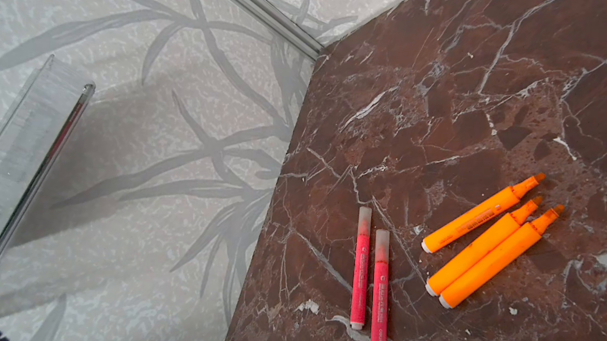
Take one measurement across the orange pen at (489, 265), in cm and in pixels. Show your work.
True size ≈ 12.2 cm
Edges: (442, 304), (563, 206)
Size in the image = √((563 − 442)² + (304 − 206)²) = 156 px
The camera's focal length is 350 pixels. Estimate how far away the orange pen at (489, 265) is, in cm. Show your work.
Distance from the camera = focal length × true size / size in the image = 350 × 12.2 / 156 = 27.4 cm
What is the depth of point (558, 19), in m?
0.338
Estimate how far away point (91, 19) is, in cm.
56.3
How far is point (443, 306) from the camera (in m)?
0.319
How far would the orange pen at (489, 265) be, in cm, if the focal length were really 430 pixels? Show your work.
Distance from the camera = focal length × true size / size in the image = 430 × 12.2 / 156 = 33.6 cm
